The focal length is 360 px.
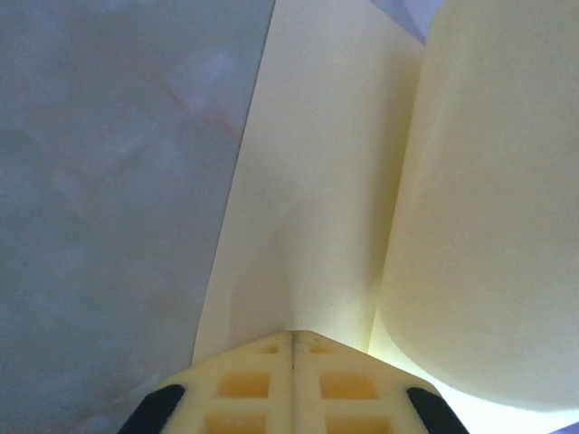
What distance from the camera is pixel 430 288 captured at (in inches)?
3.33

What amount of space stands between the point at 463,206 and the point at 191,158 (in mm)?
57

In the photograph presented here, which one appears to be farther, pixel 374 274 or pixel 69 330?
pixel 374 274

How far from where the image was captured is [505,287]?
7.2cm

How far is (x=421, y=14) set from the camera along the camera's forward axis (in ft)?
0.29

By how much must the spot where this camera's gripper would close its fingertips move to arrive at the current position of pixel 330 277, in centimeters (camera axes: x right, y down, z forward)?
(1.0, -1.4, 0.0)

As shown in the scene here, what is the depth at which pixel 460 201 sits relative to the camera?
7.7 cm

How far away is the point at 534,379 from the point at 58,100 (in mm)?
102

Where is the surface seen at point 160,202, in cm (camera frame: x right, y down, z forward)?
(-2.2, -0.2, 6.1)

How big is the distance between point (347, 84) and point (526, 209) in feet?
0.15

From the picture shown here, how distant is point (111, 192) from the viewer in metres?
0.06

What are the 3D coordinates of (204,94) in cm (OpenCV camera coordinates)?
(-1.5, -2.1, 6.1)

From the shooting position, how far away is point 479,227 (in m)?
0.07

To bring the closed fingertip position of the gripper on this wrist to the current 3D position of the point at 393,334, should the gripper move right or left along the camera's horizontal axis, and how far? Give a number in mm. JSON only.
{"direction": "right", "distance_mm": 28}

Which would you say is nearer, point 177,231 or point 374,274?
point 177,231

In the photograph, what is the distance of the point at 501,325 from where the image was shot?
7.4cm

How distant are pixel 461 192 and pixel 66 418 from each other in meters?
0.09

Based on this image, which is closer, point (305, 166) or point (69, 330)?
point (69, 330)

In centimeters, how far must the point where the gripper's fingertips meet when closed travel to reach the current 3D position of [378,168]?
4.8

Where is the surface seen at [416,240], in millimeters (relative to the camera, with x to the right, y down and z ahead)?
(31, 6, 88)

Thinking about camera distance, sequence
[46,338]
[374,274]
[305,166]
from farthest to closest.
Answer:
[374,274] > [305,166] > [46,338]

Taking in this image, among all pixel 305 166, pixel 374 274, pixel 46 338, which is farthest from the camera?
pixel 374 274

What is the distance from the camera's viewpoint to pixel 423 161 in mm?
85

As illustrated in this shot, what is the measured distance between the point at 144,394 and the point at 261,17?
0.08m

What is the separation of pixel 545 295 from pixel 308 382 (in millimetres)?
49

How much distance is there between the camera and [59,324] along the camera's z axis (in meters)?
0.06
